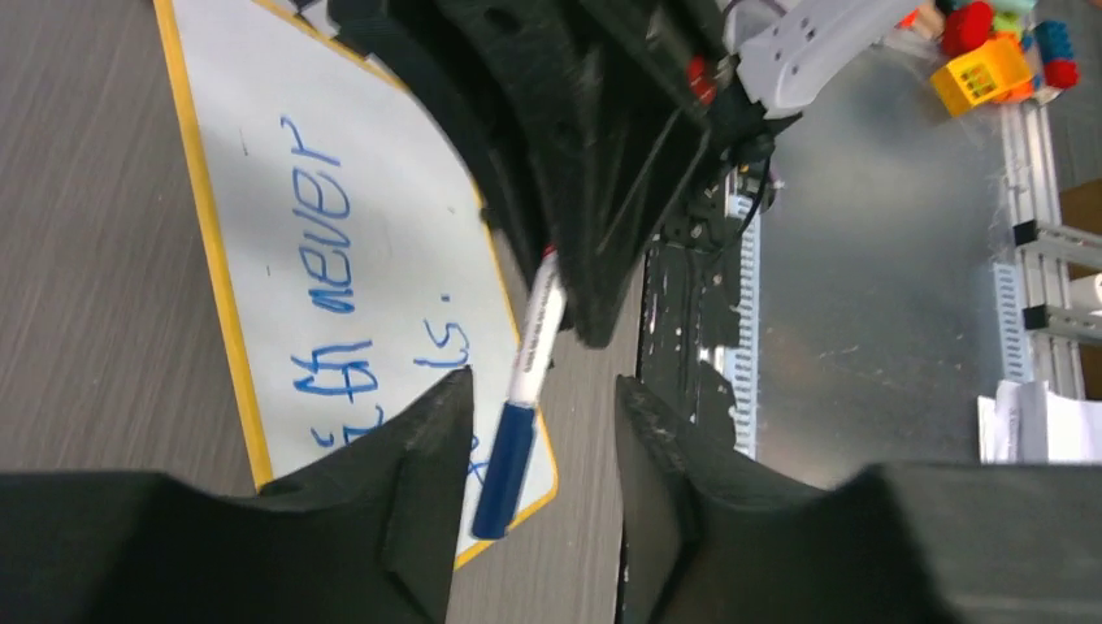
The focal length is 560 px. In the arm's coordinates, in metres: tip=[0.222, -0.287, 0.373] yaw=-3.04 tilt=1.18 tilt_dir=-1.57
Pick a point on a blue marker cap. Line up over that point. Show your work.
Blue marker cap: pixel (511, 454)
Spot straight below the gripper: (524, 395)
Gap right in the picture: about -0.003 m
Gap up in the picture: about -0.018 m
Picture right, in the arm's axes = (cos(yaw), sin(yaw)) = (cos(-3.04), sin(-3.04)) = (-0.995, -0.101)
Picture up, in the arm's axes = (-sin(yaw), cos(yaw)) = (0.101, -0.995)
Move = gap right * picture right + gap up * picture up = -0.003 * (-0.995, -0.101) + (-0.018) * (0.101, -0.995) = (0.001, 0.018) m
Goal = tip + move = (0.222, -0.287) + (0.001, 0.018) = (0.223, -0.269) m
Distance to move = sqrt(0.001^2 + 0.018^2) = 0.018 m
Already lined up (within 0.02 m)? 0.018 < 0.02, so yes
